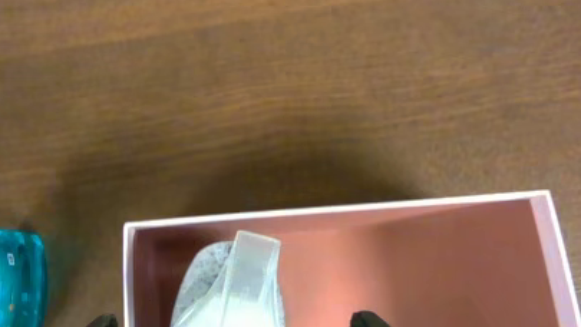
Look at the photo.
Prompt: I want to know how far the spot at (x=91, y=245) is from the camera. [cm] Answer in a sentence.
Response: The spot at (x=91, y=245) has a depth from the camera of 28.4 centimeters.

Prompt: Calculate the distance from the spot at (x=190, y=231) to the spot at (x=121, y=263). [cm] Answer in a sentence.
Response: Measured in 3D, the distance from the spot at (x=190, y=231) to the spot at (x=121, y=263) is 8.0 centimeters.

Prompt: What's the range from the camera to the spot at (x=121, y=171)? [cm] Answer in a sentence.
Response: The distance between the lens and the spot at (x=121, y=171) is 29.8 centimeters.

Prompt: Now find how far the spot at (x=121, y=171) is from the spot at (x=244, y=13). [cm] Answer in a sentence.
Response: The spot at (x=244, y=13) and the spot at (x=121, y=171) are 14.3 centimeters apart.

